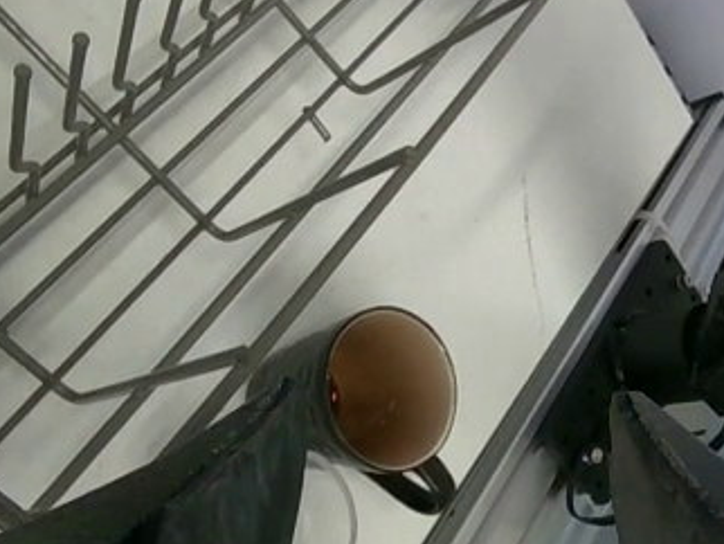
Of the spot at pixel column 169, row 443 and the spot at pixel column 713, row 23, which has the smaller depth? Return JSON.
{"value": "spot at pixel column 169, row 443"}
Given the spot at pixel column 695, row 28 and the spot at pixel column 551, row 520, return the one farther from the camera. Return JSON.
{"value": "spot at pixel column 695, row 28"}
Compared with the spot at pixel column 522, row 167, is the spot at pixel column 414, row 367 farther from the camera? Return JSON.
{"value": false}
